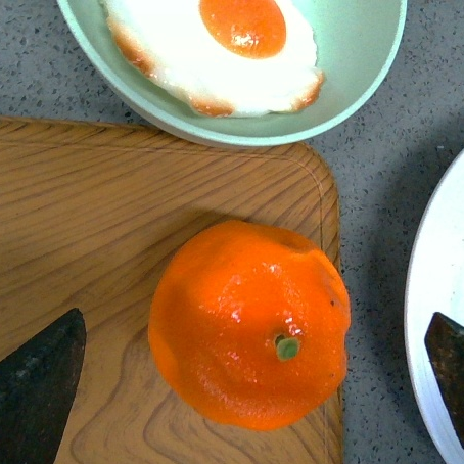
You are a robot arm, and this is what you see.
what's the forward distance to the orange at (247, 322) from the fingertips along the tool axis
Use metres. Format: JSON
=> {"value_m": 0.017}
